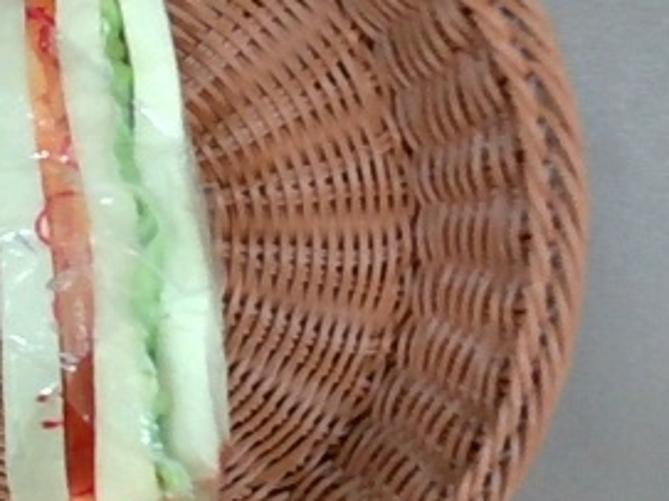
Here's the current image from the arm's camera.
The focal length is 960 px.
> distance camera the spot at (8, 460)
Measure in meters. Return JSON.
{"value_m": 0.197}
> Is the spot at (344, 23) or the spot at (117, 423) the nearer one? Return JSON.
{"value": "spot at (117, 423)"}
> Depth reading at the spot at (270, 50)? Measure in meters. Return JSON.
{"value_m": 0.281}
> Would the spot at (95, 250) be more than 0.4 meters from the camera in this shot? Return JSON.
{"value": false}
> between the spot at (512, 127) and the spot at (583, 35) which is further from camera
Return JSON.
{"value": "spot at (583, 35)"}
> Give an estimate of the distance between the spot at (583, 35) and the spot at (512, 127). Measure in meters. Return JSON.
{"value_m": 0.067}
